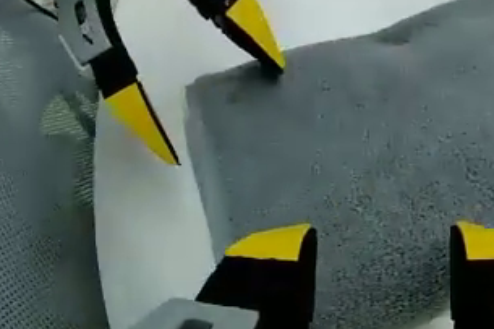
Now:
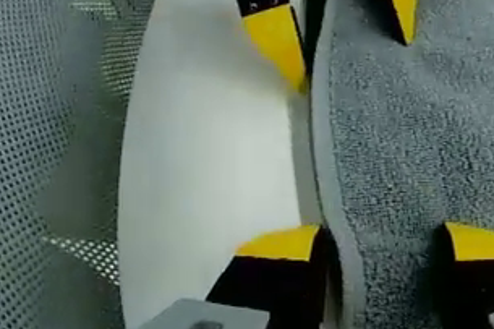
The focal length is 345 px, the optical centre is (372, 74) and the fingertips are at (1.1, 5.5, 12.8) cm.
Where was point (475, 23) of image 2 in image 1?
[336, 72]
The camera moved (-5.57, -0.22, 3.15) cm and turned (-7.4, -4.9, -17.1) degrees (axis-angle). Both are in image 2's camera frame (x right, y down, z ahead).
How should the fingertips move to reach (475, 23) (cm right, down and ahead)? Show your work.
Same point in image 1: (336, 72)
Lens distortion: small
With the camera's turn undone = (336, 72) rotated by (7.4, 4.9, 17.1) degrees = (374, 22)
Shift in x = 374 - 475 = -101 px
Pixels from centre = 374 - 372 = 2 px
Depth = (focal length * move right - pixels from centre * move ahead) / shift = (345 * (-5.57) - 2 * 3.15) / (-101) = (-1921.65 - 6.3) / (-101) = -1927.95 / (-101) = 19.1 cm
Right of the camera: about 5.9 cm
Down from the camera: about -2.9 cm
From the fingertips = (right, down, depth) - fingertips = (5.9, -2.9, 19.1) - (1.1, 5.5, 12.8) = (4.8, -8.4, 6.3) cm
Would the fingertips close on that exact spot? no
